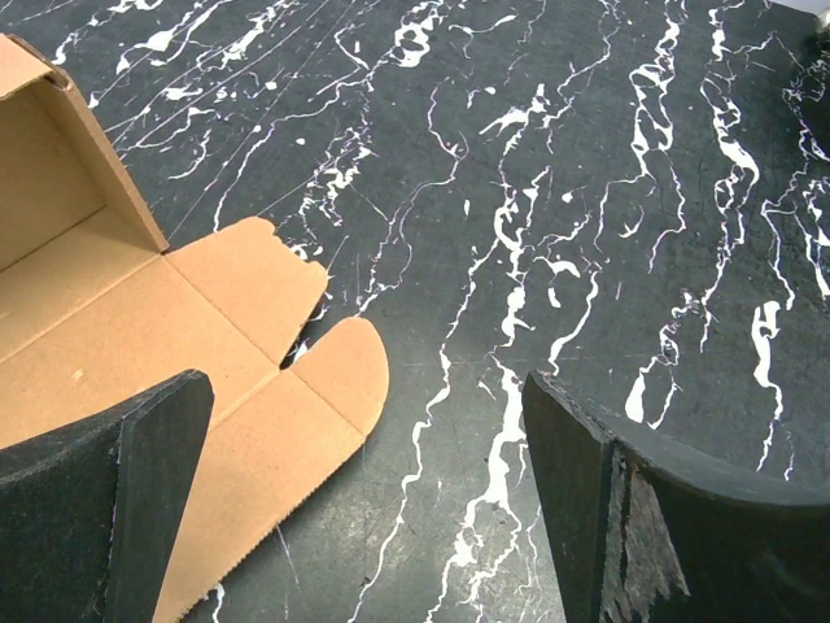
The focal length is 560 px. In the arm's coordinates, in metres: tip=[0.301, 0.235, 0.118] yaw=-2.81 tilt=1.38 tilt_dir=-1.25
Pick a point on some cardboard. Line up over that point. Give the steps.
Cardboard: at (22, 310)
Where the gripper would land: (360, 476)
Error right in the picture ~ -0.158 m
Error up in the picture ~ 0.073 m
Picture right, in the arm's axes = (cos(yaw), sin(yaw)) = (cos(-2.81), sin(-2.81)) = (-0.946, -0.326)
Picture up, in the arm's axes = (-sin(yaw), cos(yaw)) = (0.326, -0.946)
Move = error right * picture right + error up * picture up = -0.158 * (-0.946, -0.326) + 0.073 * (0.326, -0.946) = (0.173, -0.018) m
Goal = tip + move = (0.301, 0.235) + (0.173, -0.018) = (0.474, 0.217) m
Length of the move = sqrt(0.173**2 + (-0.018)**2) = 0.174 m
Already lined up (within 0.02 m)? 0.174 >= 0.02, so no
